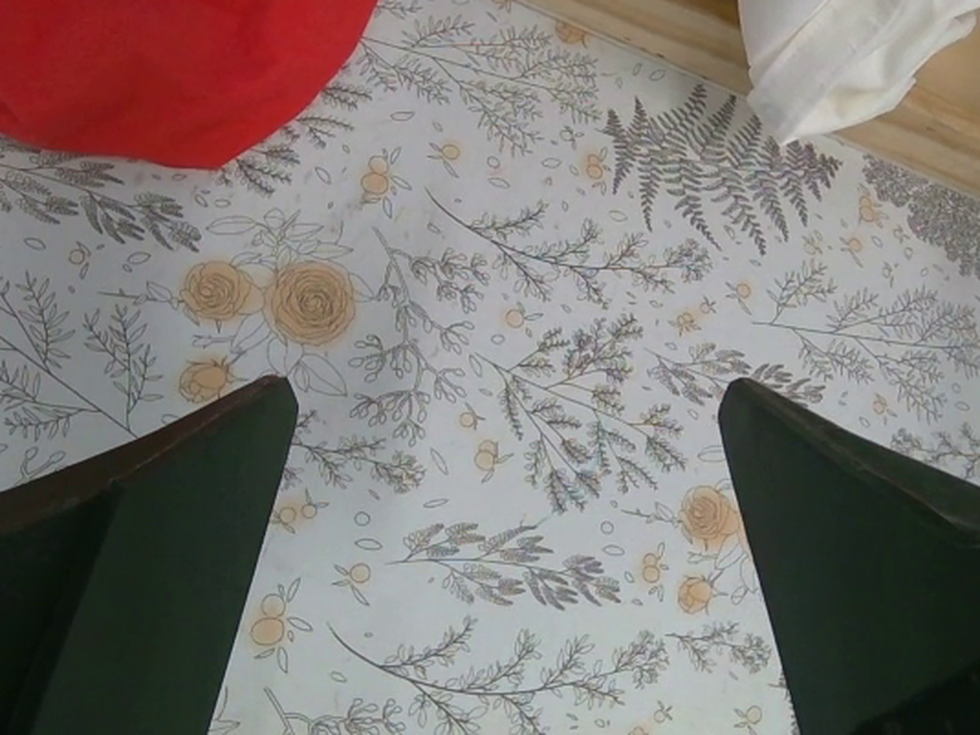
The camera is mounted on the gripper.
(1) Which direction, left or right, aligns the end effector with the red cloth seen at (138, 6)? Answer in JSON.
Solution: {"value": "left"}
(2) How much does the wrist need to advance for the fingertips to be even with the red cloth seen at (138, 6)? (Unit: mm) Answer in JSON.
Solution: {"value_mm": 197}
